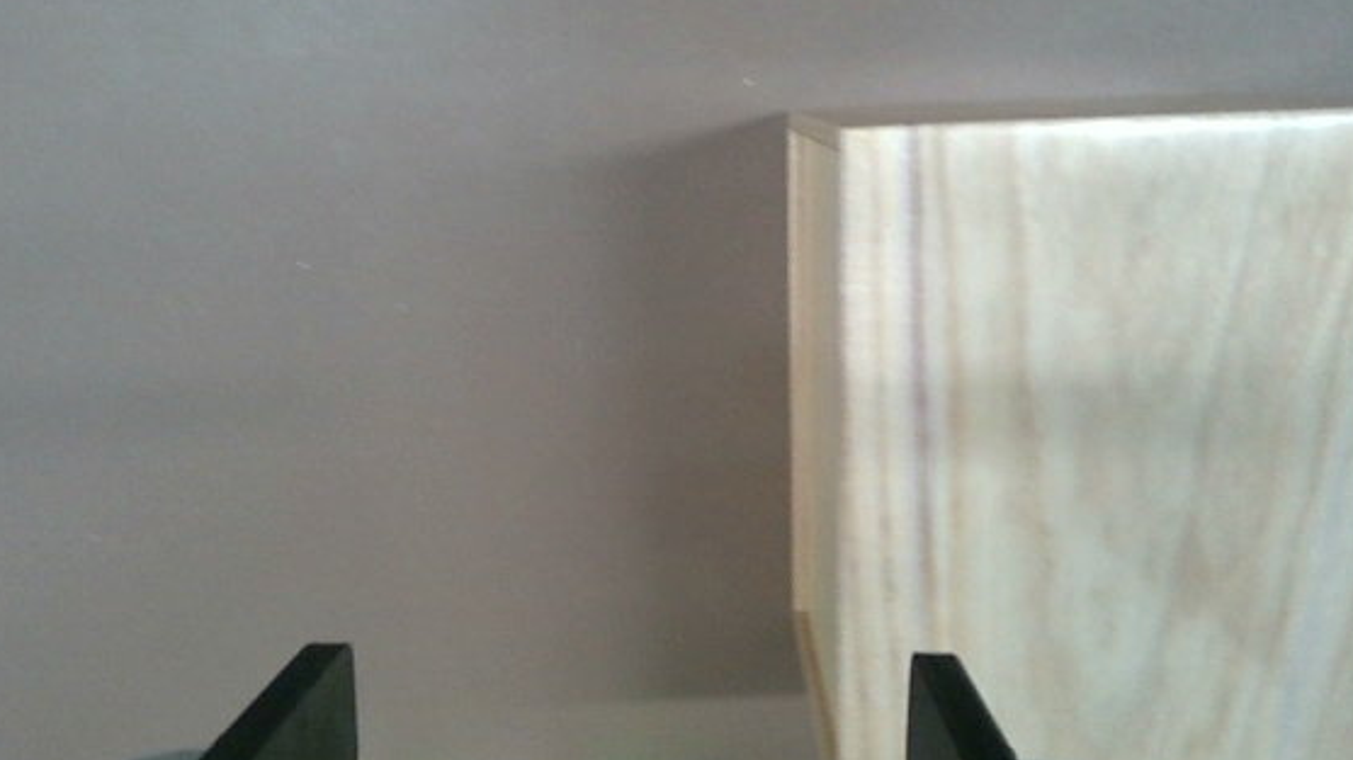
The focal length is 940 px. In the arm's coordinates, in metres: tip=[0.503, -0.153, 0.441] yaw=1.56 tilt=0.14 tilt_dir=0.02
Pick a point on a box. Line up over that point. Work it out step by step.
Box: pixel (1121, 462)
Spot straight below the gripper: (673, 286)
Offset right in the image ≈ 0.197 m
Offset up in the image ≈ -0.047 m
Image right, in the arm's axes = (cos(yaw), sin(yaw)) = (cos(1.56), sin(1.56)) = (0.011, 1.000)
Image up, in the arm's axes = (-sin(yaw), cos(yaw)) = (-1.000, 0.011)
Move = offset right × image right + offset up × image up = 0.197 × (0.011, 1.000) + (-0.047) × (-1.000, 0.011) = (0.049, 0.196) m
New position = tip + move = (0.503, -0.153) + (0.049, 0.196) = (0.552, 0.043) m
Length of the move = √(0.049² + 0.196²) = 0.202 m
Already lined up (within 0.02 m)? 0.202 ≥ 0.02, so no
